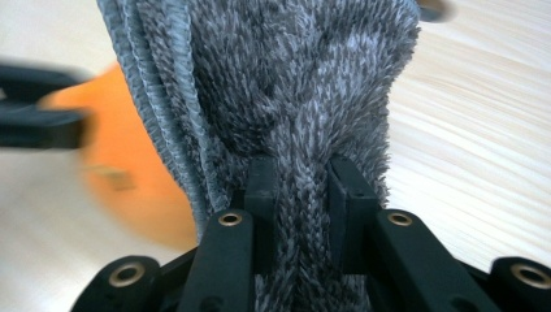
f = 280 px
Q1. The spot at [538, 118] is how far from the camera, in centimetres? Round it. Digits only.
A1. 23

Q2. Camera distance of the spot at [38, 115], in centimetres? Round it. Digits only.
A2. 12

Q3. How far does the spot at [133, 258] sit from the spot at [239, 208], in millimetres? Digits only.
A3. 29

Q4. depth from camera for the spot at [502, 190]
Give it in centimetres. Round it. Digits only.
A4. 21

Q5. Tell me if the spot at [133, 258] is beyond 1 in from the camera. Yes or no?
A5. yes

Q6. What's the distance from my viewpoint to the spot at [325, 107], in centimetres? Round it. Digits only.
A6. 9

